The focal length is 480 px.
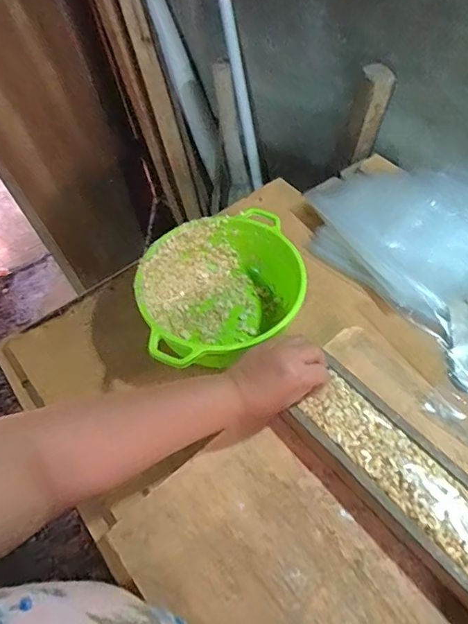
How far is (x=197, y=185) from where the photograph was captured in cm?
144.4

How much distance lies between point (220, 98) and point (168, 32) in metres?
0.225

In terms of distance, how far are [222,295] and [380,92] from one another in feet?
1.448

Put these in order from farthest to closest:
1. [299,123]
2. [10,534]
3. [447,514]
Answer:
[299,123], [447,514], [10,534]

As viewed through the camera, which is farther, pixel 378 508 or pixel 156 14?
pixel 156 14

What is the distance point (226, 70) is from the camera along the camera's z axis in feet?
3.691

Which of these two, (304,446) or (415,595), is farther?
(304,446)

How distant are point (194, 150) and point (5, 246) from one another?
1.180m

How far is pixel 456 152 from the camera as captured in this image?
751mm

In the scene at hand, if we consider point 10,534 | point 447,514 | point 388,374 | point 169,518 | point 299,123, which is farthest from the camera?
point 299,123

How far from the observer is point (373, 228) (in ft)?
2.404

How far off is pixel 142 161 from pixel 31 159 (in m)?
0.671

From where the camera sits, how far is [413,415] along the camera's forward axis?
56.6cm

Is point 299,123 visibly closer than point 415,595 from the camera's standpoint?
No

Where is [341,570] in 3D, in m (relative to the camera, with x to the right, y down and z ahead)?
(0.107, 0.251, 0.488)

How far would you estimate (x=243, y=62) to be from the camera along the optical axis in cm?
107.5

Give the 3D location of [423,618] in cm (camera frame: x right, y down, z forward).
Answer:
(17.7, 28.2, 45.9)

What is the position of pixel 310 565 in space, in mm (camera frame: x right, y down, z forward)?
(76, 247, 492)

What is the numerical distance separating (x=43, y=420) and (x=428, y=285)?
0.513m

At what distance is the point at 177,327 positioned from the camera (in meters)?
0.666

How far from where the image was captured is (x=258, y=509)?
20.56 inches

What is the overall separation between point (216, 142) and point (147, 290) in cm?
86.8

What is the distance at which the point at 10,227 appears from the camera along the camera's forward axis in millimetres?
2156
